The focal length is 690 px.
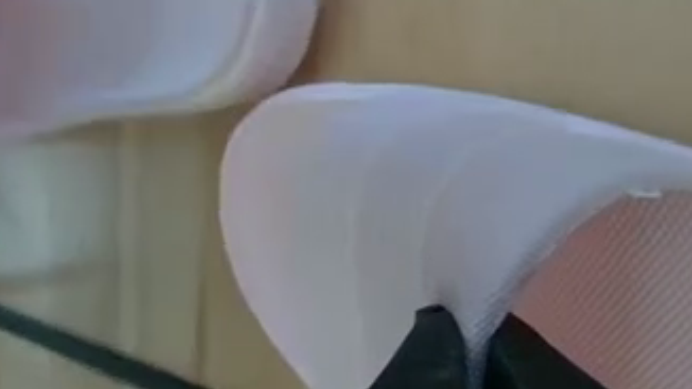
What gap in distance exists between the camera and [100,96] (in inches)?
9.17

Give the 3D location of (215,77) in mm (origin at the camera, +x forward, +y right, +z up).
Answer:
(198, -36, 32)

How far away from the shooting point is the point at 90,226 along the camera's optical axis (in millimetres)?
287

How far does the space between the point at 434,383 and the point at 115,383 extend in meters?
0.24

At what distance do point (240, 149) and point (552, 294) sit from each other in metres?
0.09

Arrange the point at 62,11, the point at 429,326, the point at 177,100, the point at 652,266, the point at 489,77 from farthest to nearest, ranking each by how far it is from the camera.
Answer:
the point at 62,11, the point at 177,100, the point at 489,77, the point at 652,266, the point at 429,326

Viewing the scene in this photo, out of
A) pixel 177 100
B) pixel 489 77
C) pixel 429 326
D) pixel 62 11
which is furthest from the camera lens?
pixel 62 11

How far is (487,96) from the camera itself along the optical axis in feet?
0.56

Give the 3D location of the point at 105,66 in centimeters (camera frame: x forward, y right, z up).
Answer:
(23.2, -7.7, 4.1)

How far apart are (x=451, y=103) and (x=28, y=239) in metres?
0.23

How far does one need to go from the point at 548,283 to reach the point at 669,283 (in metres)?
0.03

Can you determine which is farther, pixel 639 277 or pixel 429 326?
pixel 639 277

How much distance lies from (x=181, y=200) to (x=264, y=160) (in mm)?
75

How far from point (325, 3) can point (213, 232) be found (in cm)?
8.8

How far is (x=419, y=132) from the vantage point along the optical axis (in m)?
0.15

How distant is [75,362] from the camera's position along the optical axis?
302 mm

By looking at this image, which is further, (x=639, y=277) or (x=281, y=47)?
(x=281, y=47)

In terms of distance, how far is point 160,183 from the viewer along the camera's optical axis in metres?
0.26

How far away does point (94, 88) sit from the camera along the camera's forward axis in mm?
235

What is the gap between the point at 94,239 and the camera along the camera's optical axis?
0.29m

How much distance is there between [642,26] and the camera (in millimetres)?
152

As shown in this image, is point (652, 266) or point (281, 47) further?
point (281, 47)

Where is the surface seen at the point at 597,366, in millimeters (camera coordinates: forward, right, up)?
(155, 59, -40)
